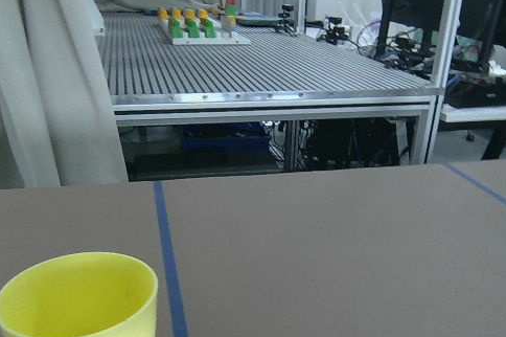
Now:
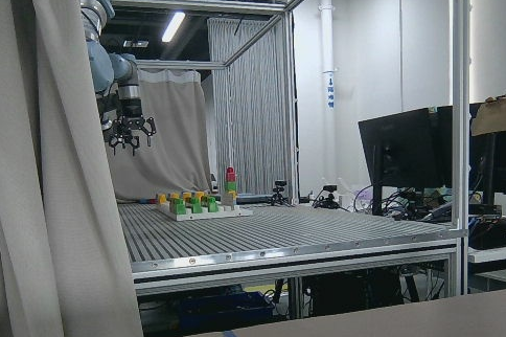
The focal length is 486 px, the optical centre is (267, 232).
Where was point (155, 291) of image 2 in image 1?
[136, 123]
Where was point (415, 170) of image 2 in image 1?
[426, 9]
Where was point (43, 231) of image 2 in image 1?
[28, 62]
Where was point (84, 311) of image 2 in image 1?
[71, 138]
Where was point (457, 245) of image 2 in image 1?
[431, 103]
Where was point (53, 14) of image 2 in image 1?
out of view
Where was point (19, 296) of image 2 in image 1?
[12, 121]
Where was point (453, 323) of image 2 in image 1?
[332, 194]
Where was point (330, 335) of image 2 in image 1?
[234, 194]
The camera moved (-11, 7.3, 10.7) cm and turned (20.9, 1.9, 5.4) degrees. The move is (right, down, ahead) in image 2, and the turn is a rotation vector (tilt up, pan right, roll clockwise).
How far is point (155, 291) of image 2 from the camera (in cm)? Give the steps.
Match in image 1: (136, 123)
Lens distortion: small
Without the rotation = (136, 123) rotated by (-20.9, -1.9, -5.4) degrees = (118, 316)
Shift in x = 118 - 155 = -37 px
Pixels from centre = 118 - 267 = -149 px
Depth = (focal length × move right - pixels from centre × move ahead) / shift = (486 × (-11) - (-149) × 10.7) / (-37) = (-5346 - (-1594.3)) / (-37) = -3751.7 / (-37) = 101.4 cm
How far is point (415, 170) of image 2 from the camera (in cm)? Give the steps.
Match in image 1: (426, 9)
Lens distortion: small
Without the rotation = (426, 9) rotated by (-20.9, -1.9, -5.4) degrees = (383, 190)
Shift in x = 383 - 415 = -32 px
Pixels from centre = 383 - 267 = 116 px
Depth = (focal length × move right - pixels from centre × move ahead) / shift = (486 × (-11) - 116 × 10.7) / (-32) = (-5346 - 1241.2) / (-32) = -6587.2 / (-32) = 205.8 cm
